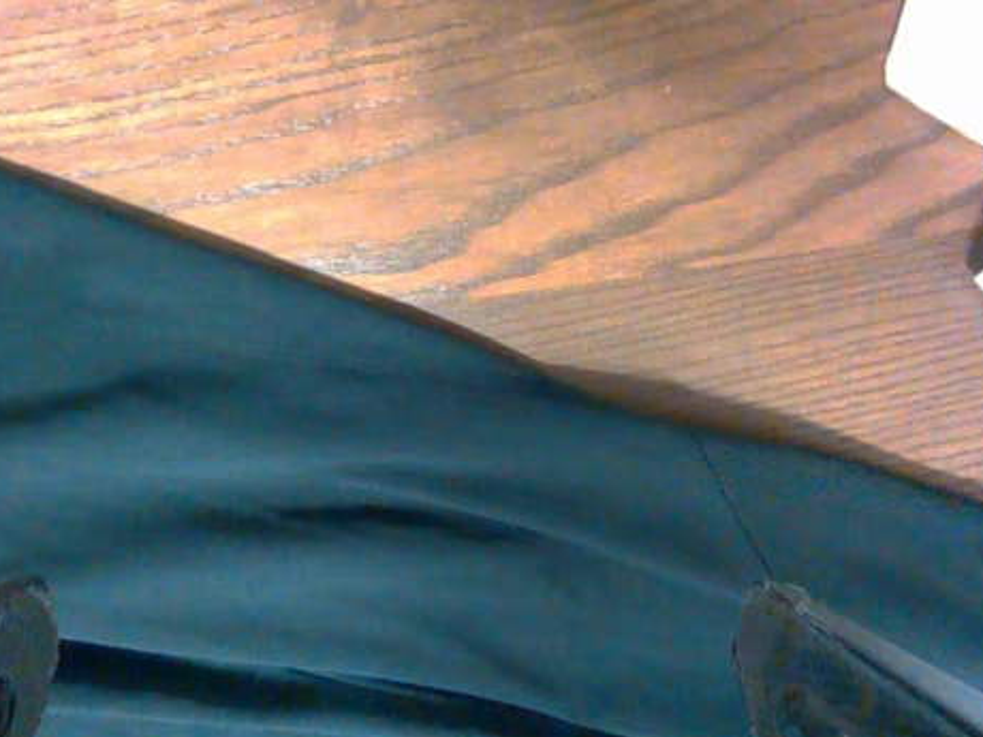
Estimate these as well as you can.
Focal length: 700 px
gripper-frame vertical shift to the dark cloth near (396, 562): 10.2 centimeters down
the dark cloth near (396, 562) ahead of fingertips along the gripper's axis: 14.1 centimeters
